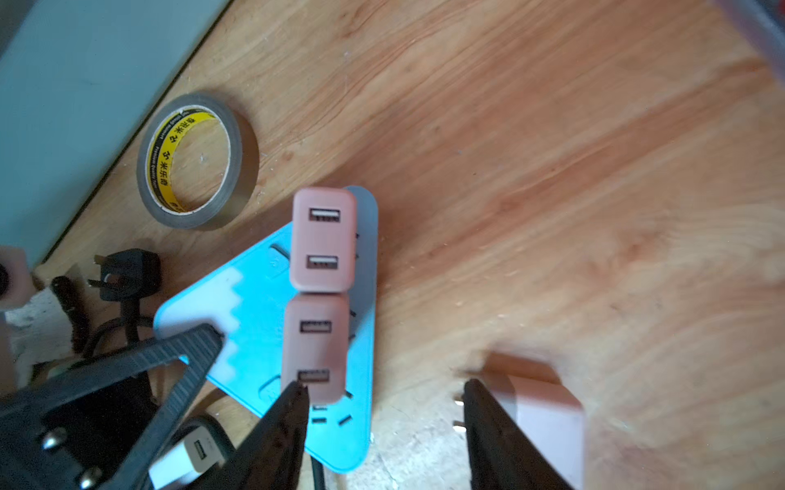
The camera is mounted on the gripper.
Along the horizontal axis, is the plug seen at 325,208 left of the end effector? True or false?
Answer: true
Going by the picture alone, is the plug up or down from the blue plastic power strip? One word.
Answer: up
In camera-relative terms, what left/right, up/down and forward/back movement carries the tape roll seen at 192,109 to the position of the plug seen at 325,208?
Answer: 12.3 centimeters to the right, 8.1 centimeters down, 9.5 centimeters back
